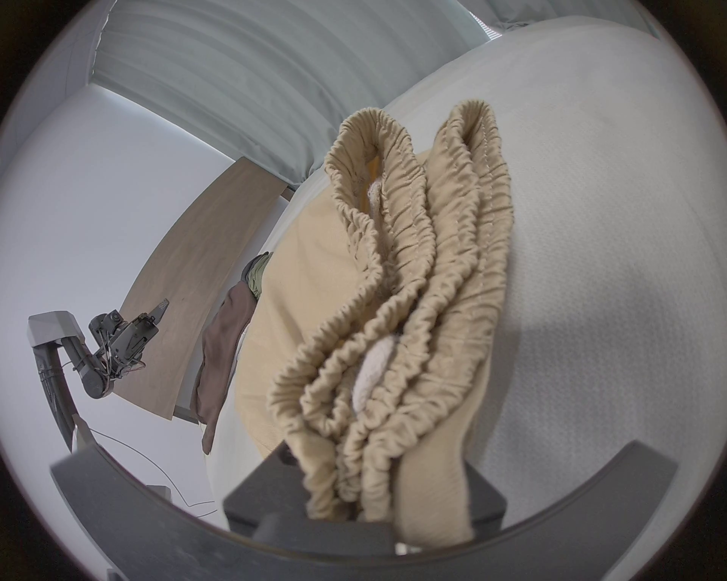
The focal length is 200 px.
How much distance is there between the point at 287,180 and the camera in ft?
3.95

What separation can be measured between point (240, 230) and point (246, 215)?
0.11 m

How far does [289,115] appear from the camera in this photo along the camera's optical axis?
0.83m

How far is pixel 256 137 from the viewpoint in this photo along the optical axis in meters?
0.95

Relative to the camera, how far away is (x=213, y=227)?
859 millimetres

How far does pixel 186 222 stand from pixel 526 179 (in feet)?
4.06

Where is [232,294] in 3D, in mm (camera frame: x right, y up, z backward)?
(-368, -8, -495)

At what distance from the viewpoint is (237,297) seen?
0.46 m

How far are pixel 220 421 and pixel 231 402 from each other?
6.7 centimetres

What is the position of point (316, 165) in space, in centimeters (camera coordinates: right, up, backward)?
(-29.6, 80.5, -111.3)

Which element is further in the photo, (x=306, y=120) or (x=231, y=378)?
(x=306, y=120)

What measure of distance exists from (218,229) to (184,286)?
354 millimetres

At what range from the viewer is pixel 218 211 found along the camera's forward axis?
89.1cm

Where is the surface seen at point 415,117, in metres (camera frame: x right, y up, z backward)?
(0.092, 0.300, -0.263)

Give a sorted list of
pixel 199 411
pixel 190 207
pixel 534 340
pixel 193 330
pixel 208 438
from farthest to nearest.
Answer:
pixel 190 207, pixel 193 330, pixel 199 411, pixel 208 438, pixel 534 340

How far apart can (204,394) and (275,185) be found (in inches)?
50.28

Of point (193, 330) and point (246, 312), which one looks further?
point (193, 330)

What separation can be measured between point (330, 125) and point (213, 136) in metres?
0.81

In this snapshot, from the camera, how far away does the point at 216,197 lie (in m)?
0.90

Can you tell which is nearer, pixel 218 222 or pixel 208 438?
pixel 208 438

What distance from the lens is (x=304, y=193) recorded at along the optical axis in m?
0.77

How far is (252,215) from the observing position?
1.03 metres

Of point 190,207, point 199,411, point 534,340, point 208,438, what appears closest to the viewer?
point 534,340
